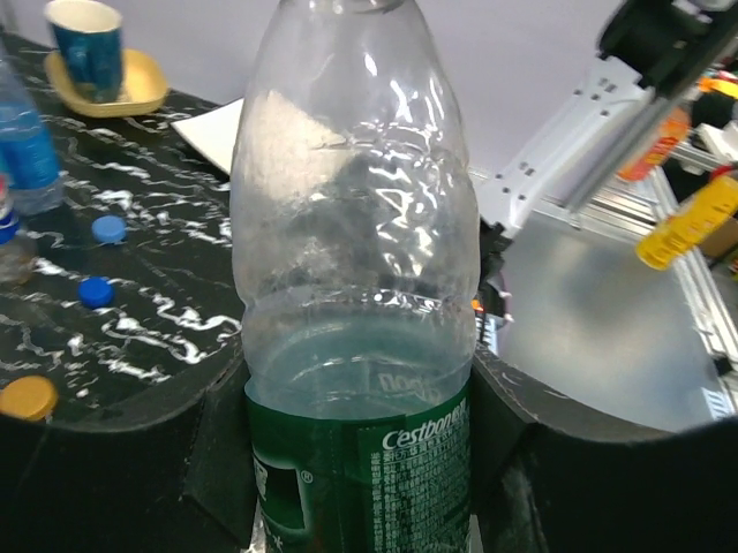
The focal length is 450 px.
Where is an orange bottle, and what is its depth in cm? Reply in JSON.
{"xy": [672, 131], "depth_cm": 86.9}
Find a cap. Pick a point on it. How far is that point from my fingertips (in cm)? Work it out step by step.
Where the fingertips would meet: pixel (364, 339), depth ≈ 14.9 cm
Cap: pixel (96, 290), depth ≈ 46.7 cm
Forward = object depth - fingertip depth = 46.7 - 14.9 = 31.8 cm
Right of the fingertips ≈ -28.6 cm
Down from the fingertips ≈ -0.9 cm
Distance = √(forward² + right² + down²) = √(31.8² + (-28.6)² + (-0.9)²) = 42.8 cm
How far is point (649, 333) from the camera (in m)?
0.699
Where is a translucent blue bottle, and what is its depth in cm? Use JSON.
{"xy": [27, 146], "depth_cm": 44.4}
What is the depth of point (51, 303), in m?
0.455
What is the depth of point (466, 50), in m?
0.681
